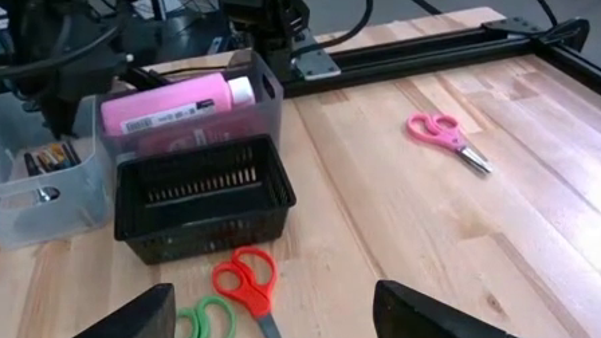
A pointer held at the red scissors at [252, 294] should indicate the pink scissors at [440, 134]. Which way in the image does it aim horizontally, right or left? Return JSON.
Answer:
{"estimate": "right"}
To push the pink scissors at [440, 134] toward the gripper, which side of it should your hand go on, left or right, as seen from the camera? Return JSON.
Answer:
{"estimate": "right"}
